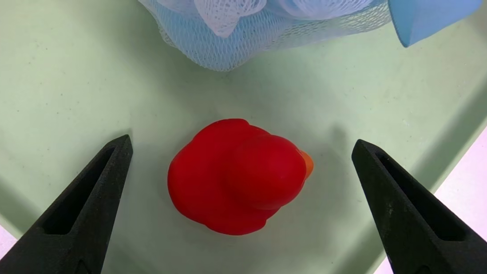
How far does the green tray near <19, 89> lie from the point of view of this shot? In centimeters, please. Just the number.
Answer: 12.2
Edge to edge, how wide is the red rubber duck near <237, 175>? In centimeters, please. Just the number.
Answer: 4.5
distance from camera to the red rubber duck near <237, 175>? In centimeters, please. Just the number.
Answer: 10.1
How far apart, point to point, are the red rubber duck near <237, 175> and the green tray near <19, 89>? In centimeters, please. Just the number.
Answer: 10.1
